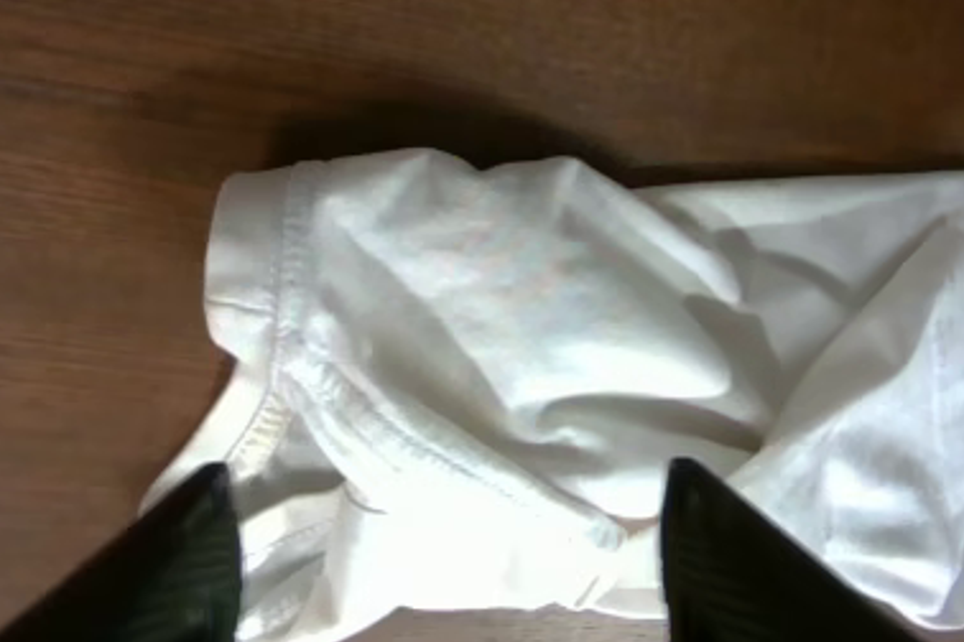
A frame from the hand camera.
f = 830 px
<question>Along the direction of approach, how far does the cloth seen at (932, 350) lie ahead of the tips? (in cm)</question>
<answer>15.4 centimetres</answer>
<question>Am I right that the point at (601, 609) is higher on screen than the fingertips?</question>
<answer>no</answer>
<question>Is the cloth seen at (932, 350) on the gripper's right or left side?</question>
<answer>right</answer>
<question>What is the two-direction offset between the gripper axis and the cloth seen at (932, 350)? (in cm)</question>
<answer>15.8 centimetres right; 8.8 centimetres down</answer>
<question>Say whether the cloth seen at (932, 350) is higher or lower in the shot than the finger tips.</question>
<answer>higher</answer>
